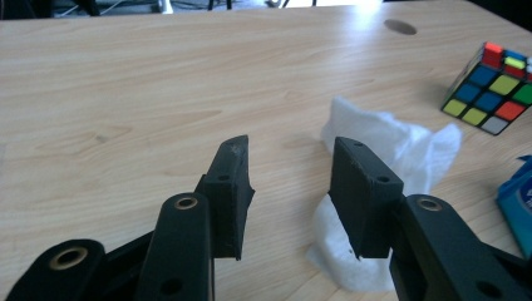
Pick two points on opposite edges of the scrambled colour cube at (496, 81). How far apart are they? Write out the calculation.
Real size ≈ 7.5 cm
Endpoints: (476, 125), (511, 50)
Apparent size = √((511 − 476)² + (125 − 50)²) = 83 px
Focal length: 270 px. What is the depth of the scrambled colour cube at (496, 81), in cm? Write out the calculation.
Depth = focal length × real size / apparent size = 270 × 7.5 / 83 = 24.4 cm
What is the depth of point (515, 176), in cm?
19.5
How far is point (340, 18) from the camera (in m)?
0.40
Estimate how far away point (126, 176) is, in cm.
18.3
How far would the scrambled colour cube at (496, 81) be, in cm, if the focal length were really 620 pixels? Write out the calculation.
Depth = focal length × real size / apparent size = 620 × 7.5 / 83 = 56.0 cm
